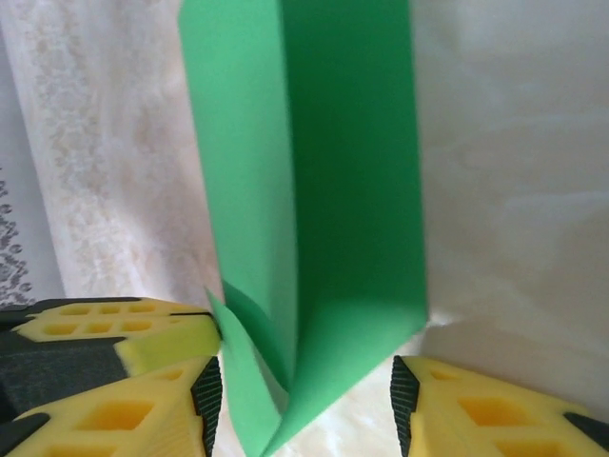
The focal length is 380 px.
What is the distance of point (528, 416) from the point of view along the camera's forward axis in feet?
0.207

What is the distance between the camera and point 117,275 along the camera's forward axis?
0.300m

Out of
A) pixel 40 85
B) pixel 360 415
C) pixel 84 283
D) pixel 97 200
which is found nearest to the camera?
pixel 360 415

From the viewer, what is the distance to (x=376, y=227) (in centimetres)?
8.7

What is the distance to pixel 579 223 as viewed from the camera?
63mm

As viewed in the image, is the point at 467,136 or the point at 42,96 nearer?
the point at 467,136

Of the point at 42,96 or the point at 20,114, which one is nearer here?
the point at 42,96

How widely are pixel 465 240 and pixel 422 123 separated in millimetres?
27

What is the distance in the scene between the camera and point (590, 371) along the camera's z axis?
0.067 metres

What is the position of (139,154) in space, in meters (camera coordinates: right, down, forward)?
(-0.093, -0.044, 0.209)

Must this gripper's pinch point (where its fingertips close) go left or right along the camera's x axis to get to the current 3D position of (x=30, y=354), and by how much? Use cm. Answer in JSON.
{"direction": "left", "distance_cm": 8.0}

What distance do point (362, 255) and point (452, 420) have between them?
3.9 centimetres

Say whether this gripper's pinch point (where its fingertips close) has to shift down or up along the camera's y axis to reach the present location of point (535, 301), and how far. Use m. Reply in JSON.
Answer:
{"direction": "up", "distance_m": 0.022}

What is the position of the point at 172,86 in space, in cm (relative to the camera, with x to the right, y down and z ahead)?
(-5.7, -6.4, 16.2)

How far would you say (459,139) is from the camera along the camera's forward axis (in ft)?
0.248

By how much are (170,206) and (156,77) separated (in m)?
0.061

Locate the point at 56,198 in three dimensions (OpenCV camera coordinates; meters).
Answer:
(-0.289, -0.040, 0.432)

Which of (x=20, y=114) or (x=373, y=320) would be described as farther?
(x=20, y=114)

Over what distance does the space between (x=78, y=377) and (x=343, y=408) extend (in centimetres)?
8.3

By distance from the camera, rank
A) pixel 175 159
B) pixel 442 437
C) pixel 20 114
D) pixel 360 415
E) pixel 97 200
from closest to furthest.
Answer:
pixel 442 437, pixel 360 415, pixel 175 159, pixel 97 200, pixel 20 114

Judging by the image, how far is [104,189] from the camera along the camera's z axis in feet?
0.904

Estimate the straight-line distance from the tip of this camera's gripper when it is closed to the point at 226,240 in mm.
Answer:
70

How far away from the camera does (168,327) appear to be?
12.9 centimetres

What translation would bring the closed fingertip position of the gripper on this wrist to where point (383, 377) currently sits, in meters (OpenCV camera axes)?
(0.022, 0.006, 0.012)

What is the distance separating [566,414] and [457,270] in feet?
0.103

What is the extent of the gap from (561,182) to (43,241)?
665 mm

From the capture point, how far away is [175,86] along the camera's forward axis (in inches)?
6.31
